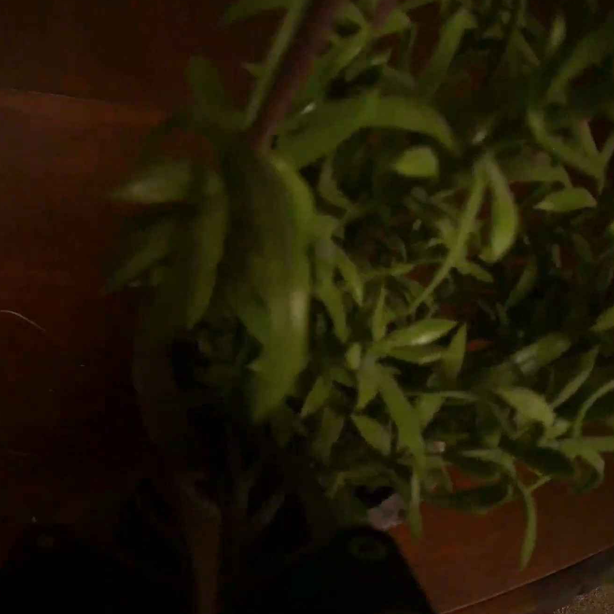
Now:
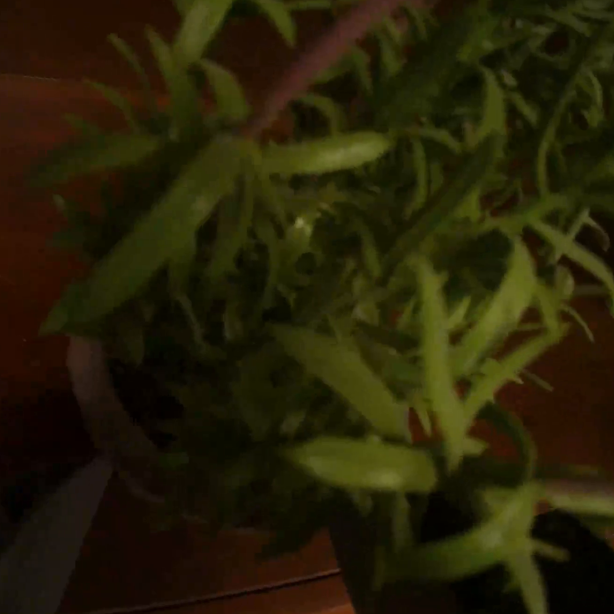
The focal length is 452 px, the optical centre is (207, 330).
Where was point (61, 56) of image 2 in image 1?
[90, 76]
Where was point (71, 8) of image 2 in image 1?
[102, 26]
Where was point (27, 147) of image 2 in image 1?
[54, 175]
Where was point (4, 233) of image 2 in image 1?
[31, 271]
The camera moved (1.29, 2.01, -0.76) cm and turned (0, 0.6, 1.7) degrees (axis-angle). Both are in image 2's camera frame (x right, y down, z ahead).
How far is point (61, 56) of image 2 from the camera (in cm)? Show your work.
In image 1: (90, 76)
Lens distortion: too large to triangulate
Depth ≈ 25.0 cm
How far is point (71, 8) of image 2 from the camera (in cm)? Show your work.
In image 1: (102, 26)
Lens distortion: too large to triangulate
Depth ≈ 22.8 cm
